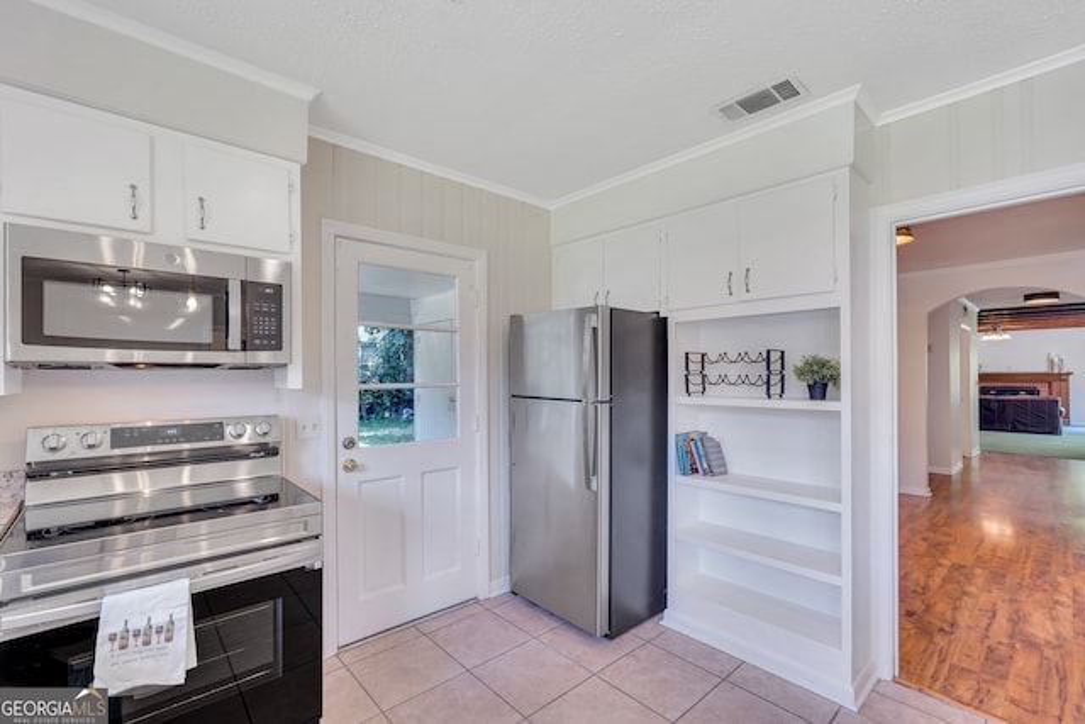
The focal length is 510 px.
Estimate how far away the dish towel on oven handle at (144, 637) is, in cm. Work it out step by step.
Opposite edges: (145, 586), (145, 692)
Actual span ≈ 28.7 cm
Apparent span = 692 - 586 = 106 px
Depth = focal length * actual span / apparent span = 510 * 28.7 / 106 = 138.1 cm
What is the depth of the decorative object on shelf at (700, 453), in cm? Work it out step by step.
Opposite edges: (675, 455), (724, 455)
Actual span ≈ 26.8 cm
Apparent span = 724 - 675 = 49 px
Depth = focal length * actual span / apparent span = 510 * 26.8 / 49 = 278.9 cm
